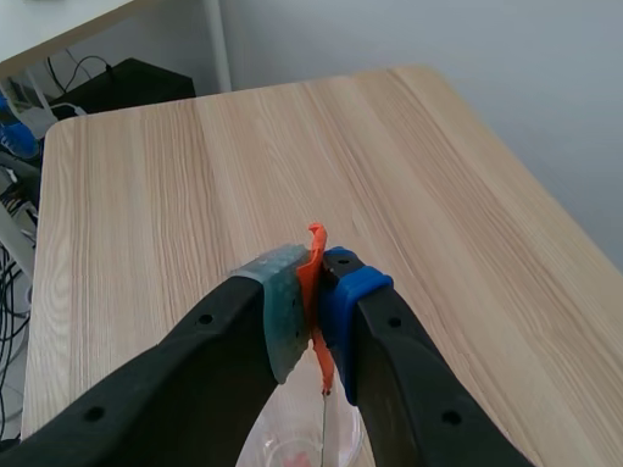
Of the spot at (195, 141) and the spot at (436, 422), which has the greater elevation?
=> the spot at (436, 422)
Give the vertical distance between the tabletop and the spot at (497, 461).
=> 33.7 centimeters
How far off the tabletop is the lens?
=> 39.9 centimeters
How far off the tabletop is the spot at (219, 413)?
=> 31.4 centimeters
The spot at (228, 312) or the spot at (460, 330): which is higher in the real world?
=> the spot at (228, 312)
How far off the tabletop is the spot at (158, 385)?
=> 33.2 centimeters
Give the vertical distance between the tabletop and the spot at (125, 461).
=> 33.4 centimeters
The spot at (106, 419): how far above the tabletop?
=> 33.6 centimeters
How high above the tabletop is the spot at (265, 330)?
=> 30.9 centimeters
